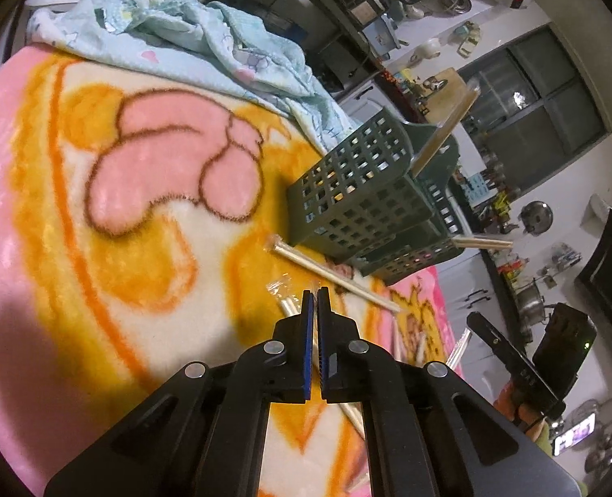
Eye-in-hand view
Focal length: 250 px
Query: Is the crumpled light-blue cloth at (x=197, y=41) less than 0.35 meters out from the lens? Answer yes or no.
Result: yes
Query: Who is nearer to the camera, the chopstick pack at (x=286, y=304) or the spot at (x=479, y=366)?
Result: chopstick pack at (x=286, y=304)
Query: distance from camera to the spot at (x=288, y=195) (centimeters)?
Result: 23.4
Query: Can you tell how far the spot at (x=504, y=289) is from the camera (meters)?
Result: 0.898
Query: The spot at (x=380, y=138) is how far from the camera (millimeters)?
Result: 168
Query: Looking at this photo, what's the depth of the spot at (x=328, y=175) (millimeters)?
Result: 202
